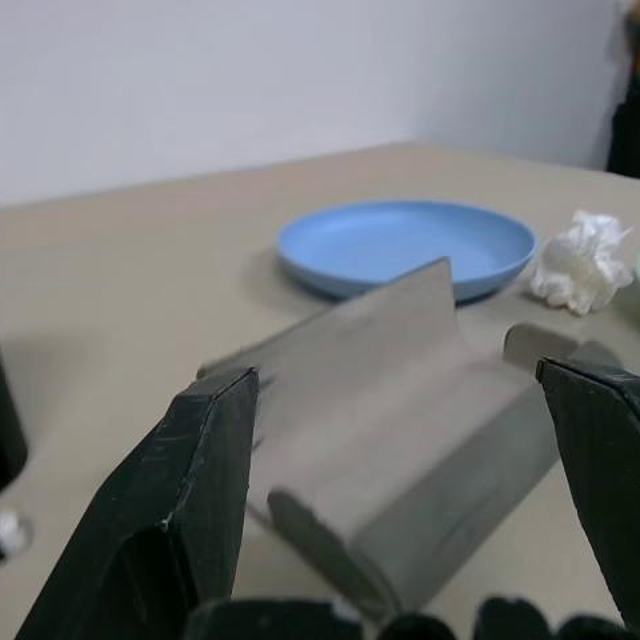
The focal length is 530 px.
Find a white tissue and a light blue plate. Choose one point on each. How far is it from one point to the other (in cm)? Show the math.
White tissue: pixel (579, 276), depth ≈ 31.6 cm
Light blue plate: pixel (478, 243), depth ≈ 41.8 cm
Offset in the image plane ≈ 5.1 cm
Depth offset = 41.8 - 31.6 = 10.2 cm
Total distance = sqrt(offset in the image plane^2 + depth offset^2) = sqrt(5.1^2 + 10.2^2) = 11.4 cm
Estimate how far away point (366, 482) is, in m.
0.205
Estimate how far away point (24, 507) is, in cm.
20.0
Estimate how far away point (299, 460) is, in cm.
21.7
